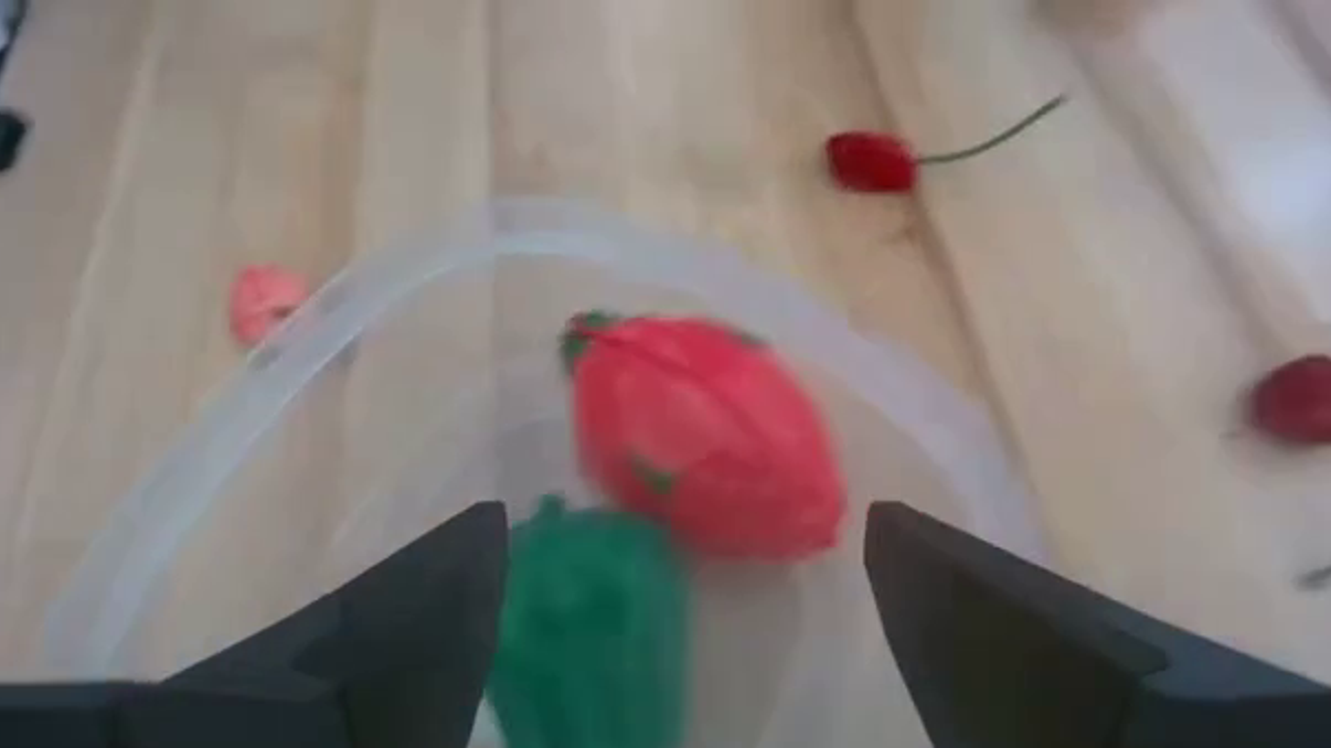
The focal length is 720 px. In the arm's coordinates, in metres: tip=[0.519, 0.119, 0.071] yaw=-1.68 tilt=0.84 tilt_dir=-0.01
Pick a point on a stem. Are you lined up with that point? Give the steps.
Stem: at (1056, 102)
Spot straight below the gripper: (707, 615)
Offset right in the picture ≈ 0.123 m
Offset up in the picture ≈ 0.164 m
Picture right, in the arm's axes = (cos(yaw), sin(yaw)) = (cos(-1.68), sin(-1.68)) = (-0.109, -0.994)
Picture up, in the arm's axes = (-sin(yaw), cos(yaw)) = (0.994, -0.109)
Move = offset right × picture right + offset up × picture up = 0.123 × (-0.109, -0.994) + 0.164 × (0.994, -0.109) = (0.150, -0.140) m
New position = tip + move = (0.519, 0.119) + (0.150, -0.140) = (0.669, -0.021) m
Length of the move = √(0.150² + (-0.140)²) = 0.205 m
Lined up (within 0.02 m)? 0.205 ≥ 0.02, so no
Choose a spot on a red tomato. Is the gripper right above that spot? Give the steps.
Red tomato: at (703, 433)
Spot straight below the gripper: (707, 615)
Offset right in the picture ≈ 0.000 m
Offset up in the picture ≈ 0.026 m
Picture right, in the arm's axes = (cos(yaw), sin(yaw)) = (cos(-1.68), sin(-1.68)) = (-0.109, -0.994)
Picture up, in the arm's axes = (-sin(yaw), cos(yaw)) = (0.994, -0.109)
Move = offset right × picture right + offset up × picture up = 0.000 × (-0.109, -0.994) + 0.026 × (0.994, -0.109) = (0.026, -0.003) m
New position = tip + move = (0.519, 0.119) + (0.026, -0.003) = (0.545, 0.116) m
Length of the move = √(0.026² + (-0.003)²) = 0.026 m
Lined up (within 0.02 m)? 0.026 ≥ 0.02, so no
